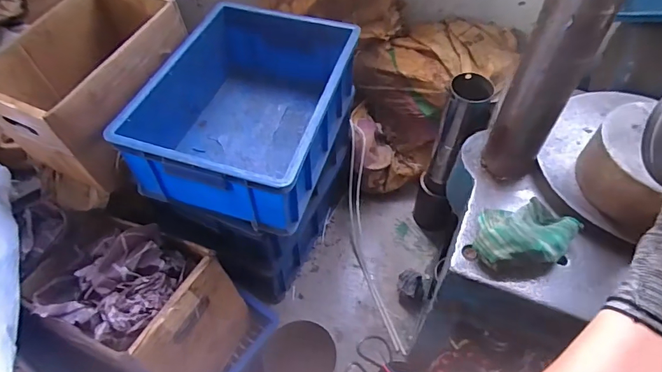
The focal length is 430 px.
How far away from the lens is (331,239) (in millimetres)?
1047

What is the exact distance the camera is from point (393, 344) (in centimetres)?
87.4

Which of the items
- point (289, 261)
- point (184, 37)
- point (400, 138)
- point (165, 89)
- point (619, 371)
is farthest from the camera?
point (400, 138)

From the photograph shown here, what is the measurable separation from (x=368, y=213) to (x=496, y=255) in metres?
0.61

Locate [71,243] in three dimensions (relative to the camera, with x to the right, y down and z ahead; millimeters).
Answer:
(-476, 106, 784)

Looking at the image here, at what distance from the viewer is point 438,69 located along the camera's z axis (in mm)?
977

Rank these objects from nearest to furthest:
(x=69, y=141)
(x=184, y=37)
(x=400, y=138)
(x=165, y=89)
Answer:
(x=69, y=141) < (x=165, y=89) < (x=184, y=37) < (x=400, y=138)

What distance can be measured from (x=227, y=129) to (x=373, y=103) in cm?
38.9

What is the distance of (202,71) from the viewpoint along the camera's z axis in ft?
2.78

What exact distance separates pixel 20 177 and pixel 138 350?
2.804ft

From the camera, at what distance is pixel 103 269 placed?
0.69 meters

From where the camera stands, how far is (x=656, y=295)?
13.32 inches

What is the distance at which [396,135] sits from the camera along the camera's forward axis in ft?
3.48

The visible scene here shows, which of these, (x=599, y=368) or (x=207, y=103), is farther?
(x=207, y=103)

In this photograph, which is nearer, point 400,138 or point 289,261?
point 289,261

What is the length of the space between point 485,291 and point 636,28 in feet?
1.78

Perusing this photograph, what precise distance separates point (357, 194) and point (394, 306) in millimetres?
264

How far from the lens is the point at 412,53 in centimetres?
102.1

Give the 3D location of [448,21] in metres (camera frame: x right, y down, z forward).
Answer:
(0.292, -0.409, 1.063)

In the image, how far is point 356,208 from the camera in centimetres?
101.0

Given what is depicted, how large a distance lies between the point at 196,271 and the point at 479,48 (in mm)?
817

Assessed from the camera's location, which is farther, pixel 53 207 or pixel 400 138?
pixel 400 138

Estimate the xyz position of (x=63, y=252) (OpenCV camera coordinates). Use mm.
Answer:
(-484, 120, 774)
